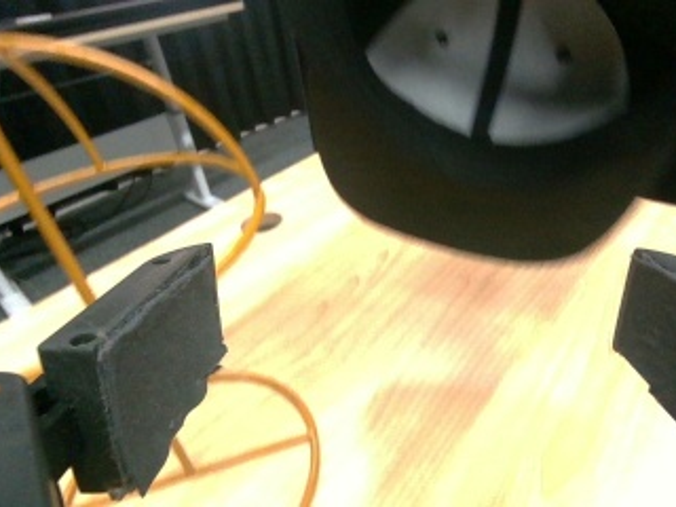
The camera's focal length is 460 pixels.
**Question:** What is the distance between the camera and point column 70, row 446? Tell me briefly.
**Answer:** Close to 6.7 centimetres.

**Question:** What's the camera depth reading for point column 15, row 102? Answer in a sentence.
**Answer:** The camera is 170.2 centimetres from point column 15, row 102.

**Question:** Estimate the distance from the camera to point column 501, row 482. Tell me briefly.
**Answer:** Around 25.7 centimetres.

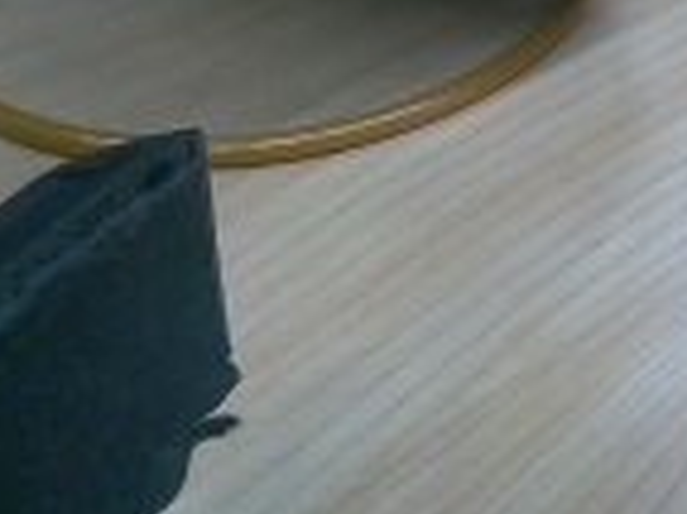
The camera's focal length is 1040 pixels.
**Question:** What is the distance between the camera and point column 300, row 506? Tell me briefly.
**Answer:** Close to 15.3 centimetres.

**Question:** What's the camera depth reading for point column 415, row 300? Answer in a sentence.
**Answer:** The camera is 17.5 centimetres from point column 415, row 300.

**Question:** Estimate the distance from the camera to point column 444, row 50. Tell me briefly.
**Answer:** Around 21.8 centimetres.

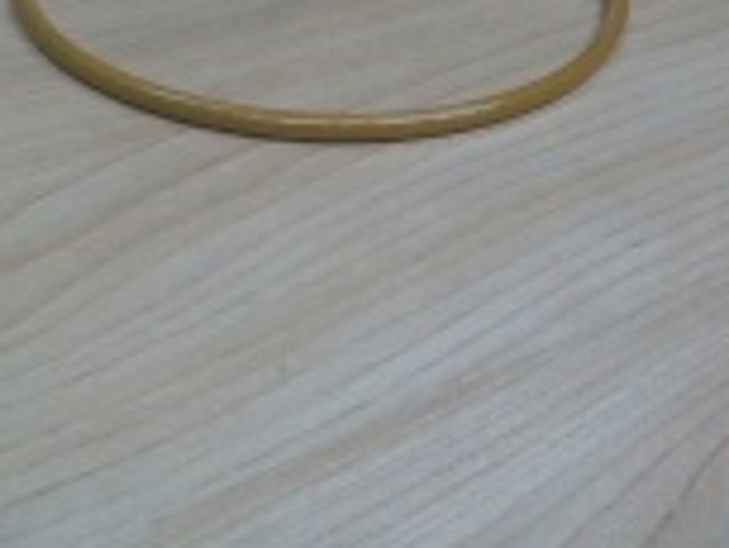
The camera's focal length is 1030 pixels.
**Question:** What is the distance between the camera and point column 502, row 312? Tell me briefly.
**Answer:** Close to 18.2 centimetres.

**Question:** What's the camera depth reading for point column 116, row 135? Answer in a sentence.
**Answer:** The camera is 21.2 centimetres from point column 116, row 135.

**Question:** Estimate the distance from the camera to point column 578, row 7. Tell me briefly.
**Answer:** Around 27.0 centimetres.

